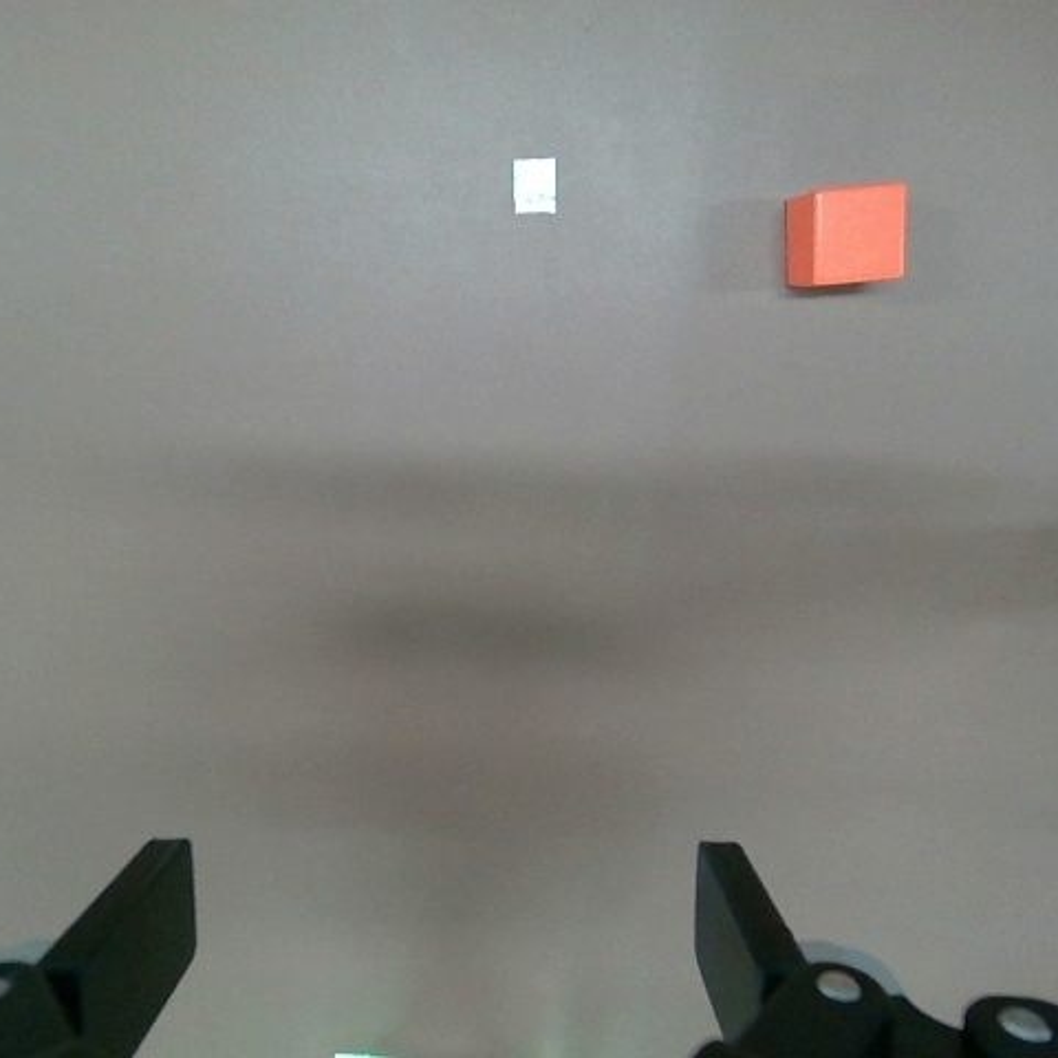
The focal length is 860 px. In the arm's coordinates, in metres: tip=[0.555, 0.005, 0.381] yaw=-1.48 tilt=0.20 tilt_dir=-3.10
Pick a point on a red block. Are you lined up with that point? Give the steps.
Red block: at (843, 230)
Spot straight below the gripper: (489, 461)
Offset right in the image ~ 0.194 m
Offset up in the image ~ 0.131 m
Image right, in the arm's axes = (cos(yaw), sin(yaw)) = (cos(-1.48), sin(-1.48)) = (0.091, -0.996)
Image up, in the arm's axes = (-sin(yaw), cos(yaw)) = (0.996, 0.091)
Move = offset right * image right + offset up * image up = 0.194 * (0.091, -0.996) + 0.131 * (0.996, 0.091) = (0.148, -0.181) m
Target = tip + move = (0.555, 0.005) + (0.148, -0.181) = (0.703, -0.176) m
Length of the move = sqrt(0.148**2 + (-0.181)**2) = 0.234 m
Lined up (within 0.02 m)? 0.234 >= 0.02, so no
